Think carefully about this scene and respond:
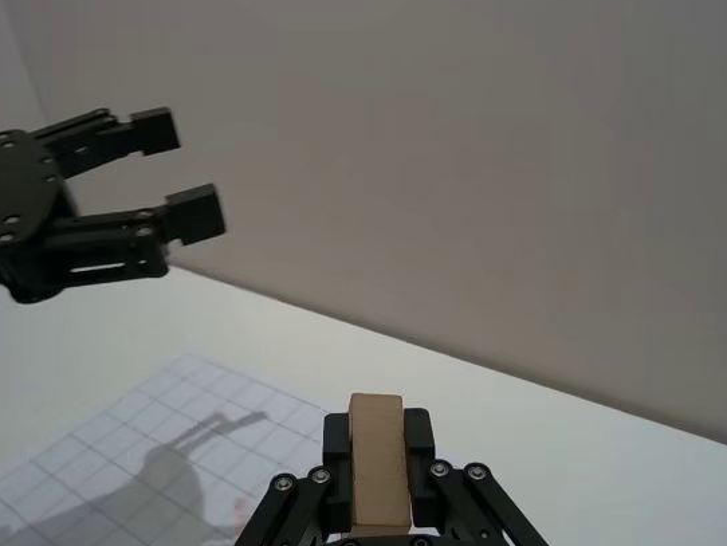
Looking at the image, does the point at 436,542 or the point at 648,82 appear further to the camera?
the point at 648,82

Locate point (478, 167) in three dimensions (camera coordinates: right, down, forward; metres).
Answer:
(0.078, -0.072, 0.362)

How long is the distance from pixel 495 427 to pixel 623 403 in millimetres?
93

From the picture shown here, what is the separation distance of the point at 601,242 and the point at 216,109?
0.35 metres

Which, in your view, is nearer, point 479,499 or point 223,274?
point 479,499

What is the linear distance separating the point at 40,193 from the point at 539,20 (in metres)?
0.27

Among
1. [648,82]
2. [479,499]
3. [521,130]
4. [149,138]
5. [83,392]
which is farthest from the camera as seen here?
[83,392]

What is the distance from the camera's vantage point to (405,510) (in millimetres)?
144

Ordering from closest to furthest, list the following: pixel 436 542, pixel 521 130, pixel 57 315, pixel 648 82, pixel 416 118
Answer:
pixel 436 542
pixel 648 82
pixel 521 130
pixel 416 118
pixel 57 315

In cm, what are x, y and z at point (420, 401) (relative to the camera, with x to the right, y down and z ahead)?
(4.2, 9.6, 39.0)

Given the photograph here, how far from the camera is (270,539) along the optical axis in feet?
0.41

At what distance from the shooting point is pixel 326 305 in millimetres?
524

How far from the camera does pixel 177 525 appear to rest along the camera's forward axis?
317 mm

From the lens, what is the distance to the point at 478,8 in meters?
0.32

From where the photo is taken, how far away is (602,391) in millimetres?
374

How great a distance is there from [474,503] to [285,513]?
0.05 metres

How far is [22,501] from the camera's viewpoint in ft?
1.12

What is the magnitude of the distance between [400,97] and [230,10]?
169 millimetres

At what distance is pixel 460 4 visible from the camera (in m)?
0.32

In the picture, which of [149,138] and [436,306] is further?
[436,306]

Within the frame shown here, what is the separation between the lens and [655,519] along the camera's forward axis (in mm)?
285

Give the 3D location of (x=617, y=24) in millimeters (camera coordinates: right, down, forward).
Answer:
(132, -129, 277)

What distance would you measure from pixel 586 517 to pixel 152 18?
0.52 m
